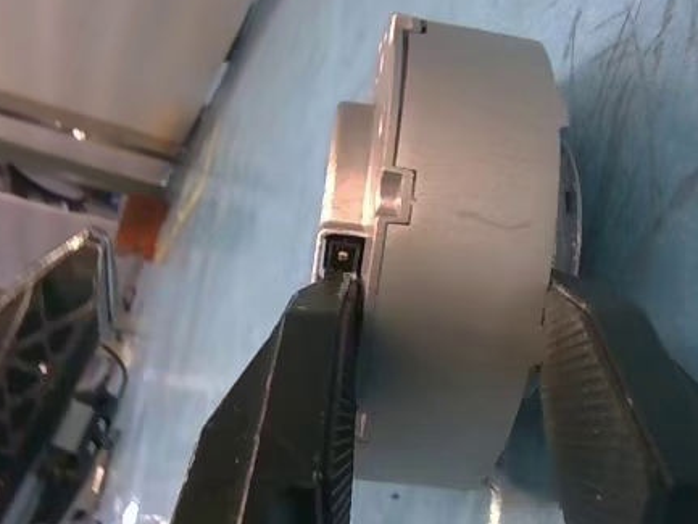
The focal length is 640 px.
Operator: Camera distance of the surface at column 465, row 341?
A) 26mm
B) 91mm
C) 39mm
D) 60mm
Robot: B)
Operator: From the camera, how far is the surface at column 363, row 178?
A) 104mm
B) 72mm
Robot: A)
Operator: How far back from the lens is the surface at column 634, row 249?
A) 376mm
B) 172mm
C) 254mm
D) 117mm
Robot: D)
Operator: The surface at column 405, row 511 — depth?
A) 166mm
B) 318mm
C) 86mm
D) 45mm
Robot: A)
